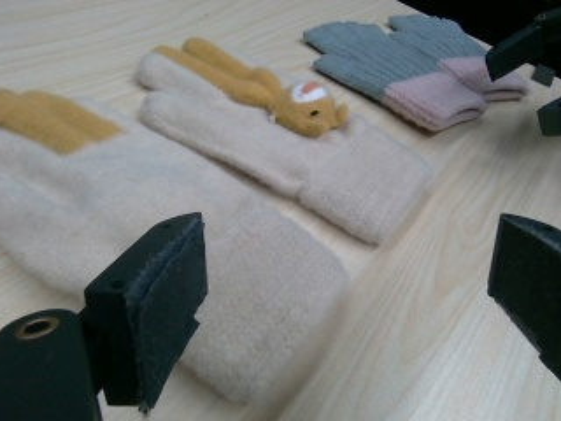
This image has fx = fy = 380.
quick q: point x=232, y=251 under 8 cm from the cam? No
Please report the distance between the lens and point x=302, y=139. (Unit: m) Roughly 0.220 m from the viewpoint.
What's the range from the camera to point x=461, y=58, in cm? Roughly 33.5 cm.
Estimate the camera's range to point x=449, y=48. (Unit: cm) 35.6 cm.
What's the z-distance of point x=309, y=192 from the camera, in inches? About 7.8 in from the camera.
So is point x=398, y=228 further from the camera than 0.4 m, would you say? No
